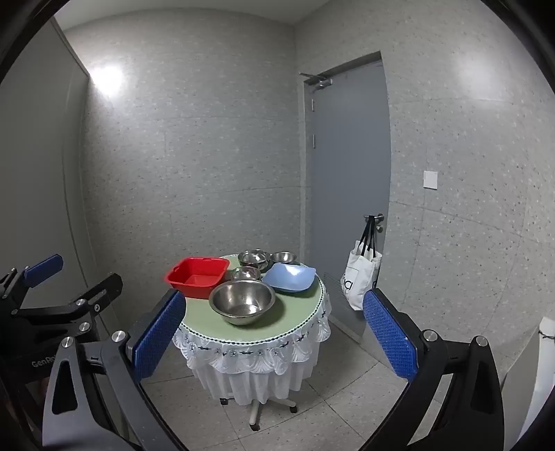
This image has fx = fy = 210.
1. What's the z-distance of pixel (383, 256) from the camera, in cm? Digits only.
118.6
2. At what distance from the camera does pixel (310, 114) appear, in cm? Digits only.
172.7
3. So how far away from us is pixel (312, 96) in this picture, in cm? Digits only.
168.6
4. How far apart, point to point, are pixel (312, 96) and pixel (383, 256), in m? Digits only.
1.526
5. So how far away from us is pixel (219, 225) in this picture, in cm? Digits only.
164.0
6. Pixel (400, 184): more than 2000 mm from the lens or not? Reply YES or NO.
NO
